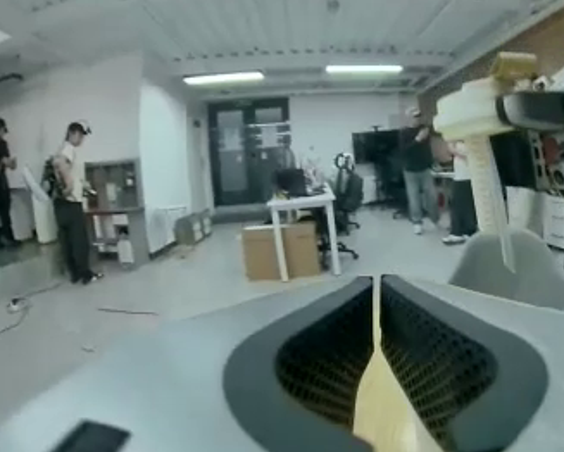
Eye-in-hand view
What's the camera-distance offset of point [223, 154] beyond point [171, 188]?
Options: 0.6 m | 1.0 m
1.0 m

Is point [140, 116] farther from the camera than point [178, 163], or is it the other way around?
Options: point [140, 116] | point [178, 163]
point [178, 163]

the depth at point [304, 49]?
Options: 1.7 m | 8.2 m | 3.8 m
3.8 m

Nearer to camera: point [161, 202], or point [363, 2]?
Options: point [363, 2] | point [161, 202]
point [363, 2]

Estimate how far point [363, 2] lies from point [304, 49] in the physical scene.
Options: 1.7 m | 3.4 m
1.7 m

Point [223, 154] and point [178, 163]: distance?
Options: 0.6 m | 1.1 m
1.1 m

